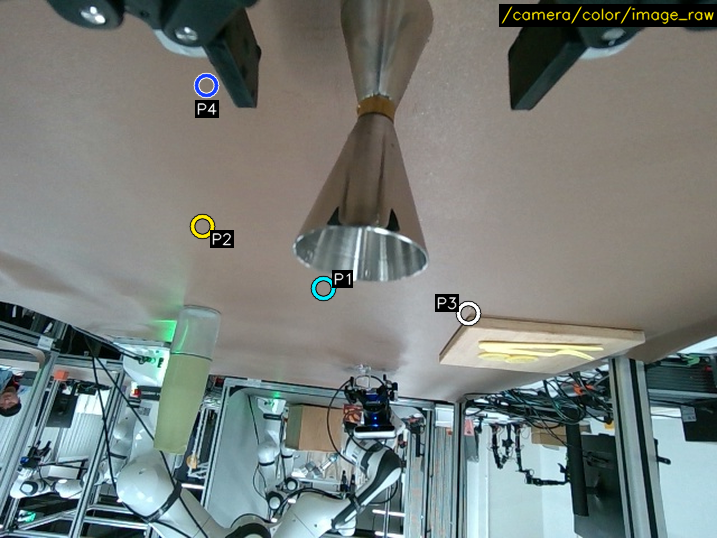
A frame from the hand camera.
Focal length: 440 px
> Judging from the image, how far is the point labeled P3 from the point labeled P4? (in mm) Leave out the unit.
467
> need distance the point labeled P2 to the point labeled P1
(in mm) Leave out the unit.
192
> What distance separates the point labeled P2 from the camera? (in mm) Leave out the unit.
428
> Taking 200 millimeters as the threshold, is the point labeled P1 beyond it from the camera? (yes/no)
yes
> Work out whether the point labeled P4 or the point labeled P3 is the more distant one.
point labeled P3
